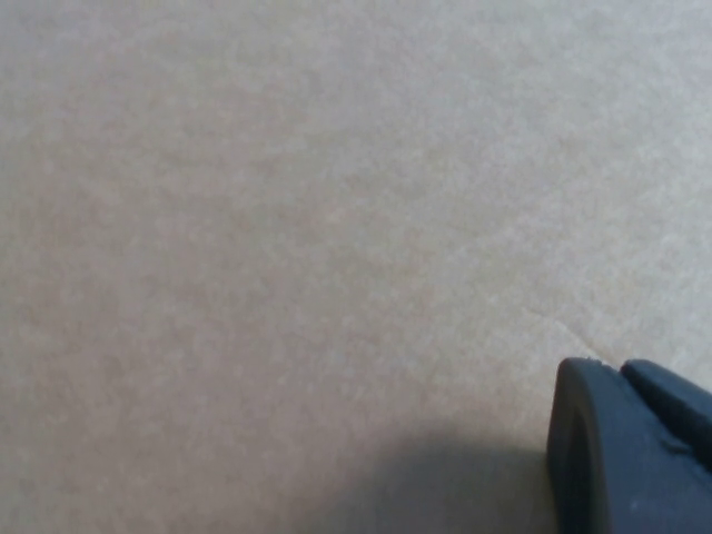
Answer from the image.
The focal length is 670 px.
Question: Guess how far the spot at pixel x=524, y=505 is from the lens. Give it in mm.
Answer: 108

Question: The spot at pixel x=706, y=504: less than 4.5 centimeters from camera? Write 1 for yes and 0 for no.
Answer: 0

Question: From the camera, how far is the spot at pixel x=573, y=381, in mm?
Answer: 104

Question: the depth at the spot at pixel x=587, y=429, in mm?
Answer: 88

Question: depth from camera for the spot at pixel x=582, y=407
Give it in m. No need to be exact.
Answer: 0.09

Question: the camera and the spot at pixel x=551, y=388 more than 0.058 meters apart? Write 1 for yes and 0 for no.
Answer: 1

